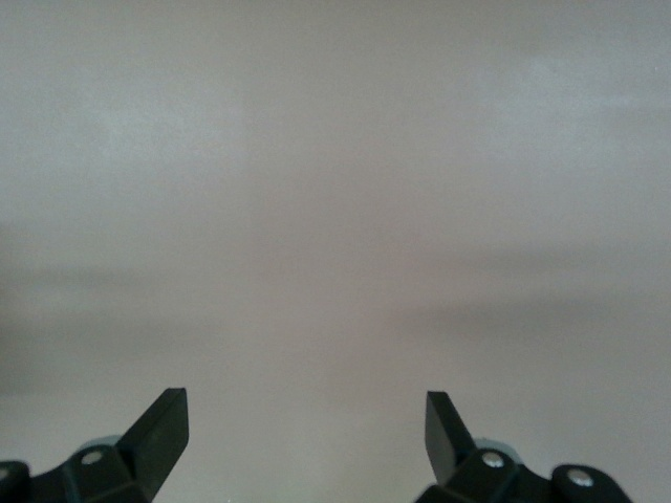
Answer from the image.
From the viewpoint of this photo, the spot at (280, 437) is 58.9 centimetres away.
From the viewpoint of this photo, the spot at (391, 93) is 50.0 centimetres away.
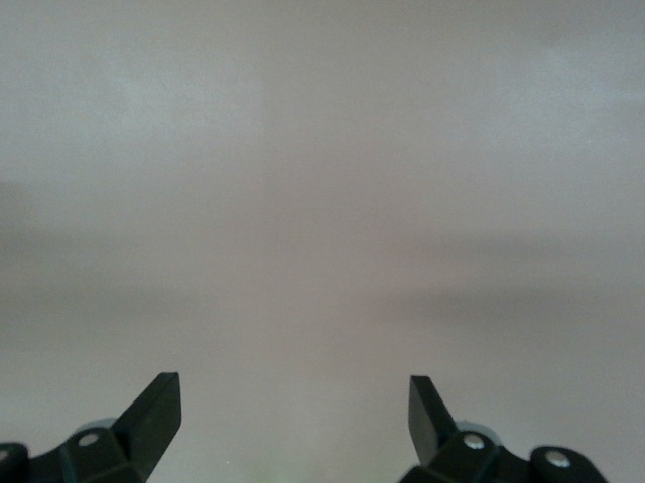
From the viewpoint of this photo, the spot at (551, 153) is 50.6 centimetres away.
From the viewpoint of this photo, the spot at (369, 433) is 59.9 centimetres away.
